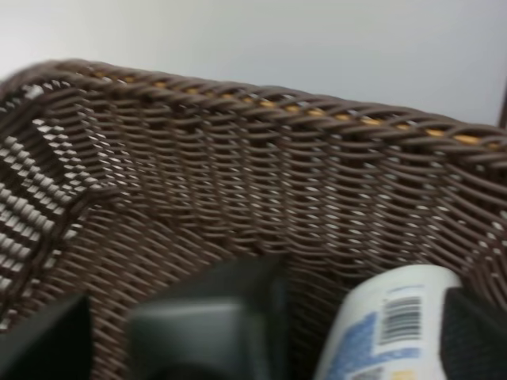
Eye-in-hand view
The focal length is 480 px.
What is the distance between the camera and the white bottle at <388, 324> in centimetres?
Around 16.9 centimetres

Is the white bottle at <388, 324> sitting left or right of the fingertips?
Right

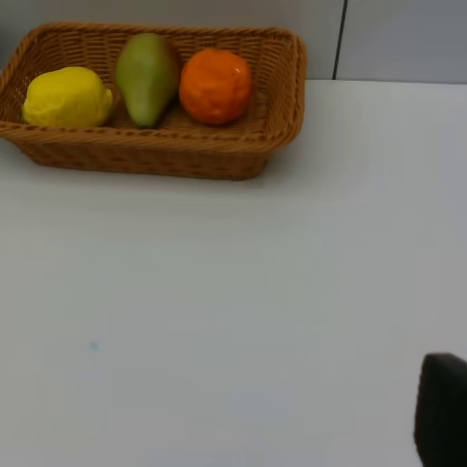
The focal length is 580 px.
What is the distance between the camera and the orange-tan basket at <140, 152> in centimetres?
Around 53.9 centimetres

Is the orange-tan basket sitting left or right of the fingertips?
Left

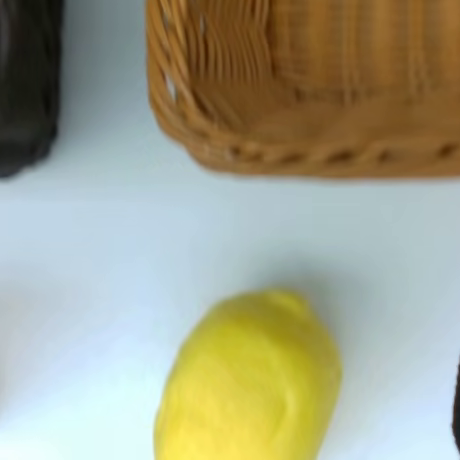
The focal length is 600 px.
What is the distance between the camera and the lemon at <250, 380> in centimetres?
Around 18.7 centimetres

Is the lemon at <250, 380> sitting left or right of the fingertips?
Right

